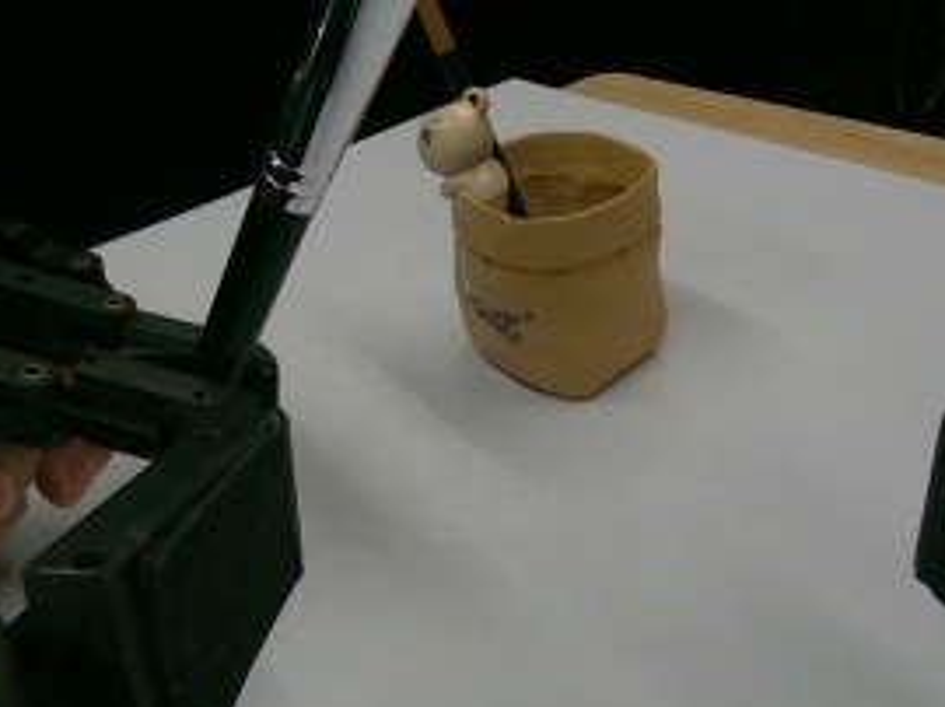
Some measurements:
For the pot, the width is 7.6 centimetres.
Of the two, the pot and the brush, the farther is the pot.
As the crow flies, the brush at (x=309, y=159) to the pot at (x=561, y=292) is 13.5 centimetres.
